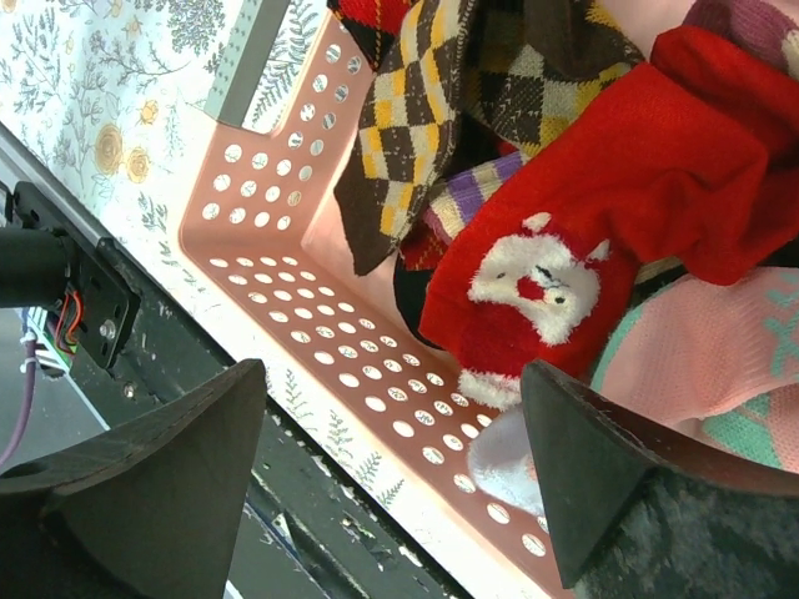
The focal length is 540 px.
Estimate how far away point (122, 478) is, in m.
0.07
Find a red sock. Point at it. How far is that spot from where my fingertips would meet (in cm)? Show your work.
Where the fingertips would meet: pixel (393, 372), depth: about 14.9 cm
Red sock: pixel (689, 165), depth: about 16.0 cm
Ahead = object depth - fingertip depth = 16.0 - 14.9 = 1.1 cm
Right of the fingertips: about 8.9 cm
Down from the fingertips: about -6.0 cm
Straight-line distance = sqrt(ahead^2 + right^2 + down^2) = sqrt(1.1^2 + 8.9^2 + (-6.0)^2) = 10.8 cm
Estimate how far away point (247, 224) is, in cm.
27.5
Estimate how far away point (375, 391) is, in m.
0.22
